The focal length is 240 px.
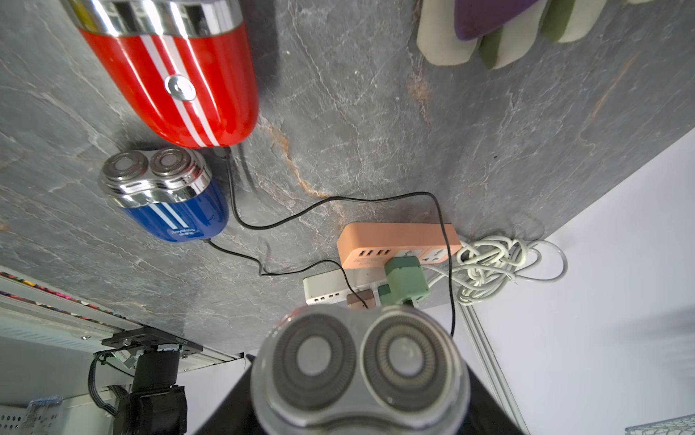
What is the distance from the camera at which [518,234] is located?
16.84 inches

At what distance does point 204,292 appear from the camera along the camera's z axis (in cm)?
33.3

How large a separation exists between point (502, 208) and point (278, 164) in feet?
0.995

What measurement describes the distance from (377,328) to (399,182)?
0.186m

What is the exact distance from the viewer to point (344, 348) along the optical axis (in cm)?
6.3

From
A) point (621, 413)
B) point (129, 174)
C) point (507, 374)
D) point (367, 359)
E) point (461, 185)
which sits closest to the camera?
point (367, 359)

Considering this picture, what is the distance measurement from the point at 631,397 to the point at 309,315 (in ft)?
2.212

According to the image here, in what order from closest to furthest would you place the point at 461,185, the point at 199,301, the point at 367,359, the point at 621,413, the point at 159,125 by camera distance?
the point at 367,359 < the point at 159,125 < the point at 461,185 < the point at 199,301 < the point at 621,413

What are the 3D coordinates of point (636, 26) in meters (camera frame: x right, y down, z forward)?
(0.193, -0.119, 0.164)

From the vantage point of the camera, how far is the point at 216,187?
16.7cm

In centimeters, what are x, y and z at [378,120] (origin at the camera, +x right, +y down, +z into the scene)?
(2.1, -6.3, 17.6)

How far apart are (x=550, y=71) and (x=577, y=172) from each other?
196 mm

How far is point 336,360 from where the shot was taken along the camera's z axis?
0.061 metres

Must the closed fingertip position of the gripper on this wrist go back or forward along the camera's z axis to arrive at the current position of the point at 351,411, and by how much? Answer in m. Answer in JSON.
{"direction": "back", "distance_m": 0.040}

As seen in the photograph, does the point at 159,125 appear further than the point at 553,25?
No

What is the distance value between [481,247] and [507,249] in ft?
0.204

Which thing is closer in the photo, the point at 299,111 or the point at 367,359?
the point at 367,359

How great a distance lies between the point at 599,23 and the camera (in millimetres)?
157

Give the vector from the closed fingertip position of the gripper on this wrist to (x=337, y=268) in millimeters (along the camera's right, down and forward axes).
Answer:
(-19, 24, 269)

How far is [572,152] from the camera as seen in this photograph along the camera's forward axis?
265 mm

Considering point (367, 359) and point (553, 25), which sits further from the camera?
point (553, 25)

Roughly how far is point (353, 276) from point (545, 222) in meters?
0.341

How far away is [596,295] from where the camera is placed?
0.453 meters

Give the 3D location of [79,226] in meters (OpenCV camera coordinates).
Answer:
(-0.212, 0.008, 0.191)

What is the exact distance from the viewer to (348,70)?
14.4cm

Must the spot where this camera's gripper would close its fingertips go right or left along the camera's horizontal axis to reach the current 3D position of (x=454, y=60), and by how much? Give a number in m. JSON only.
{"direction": "right", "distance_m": 0.060}

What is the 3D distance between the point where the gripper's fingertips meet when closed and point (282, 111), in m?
0.134
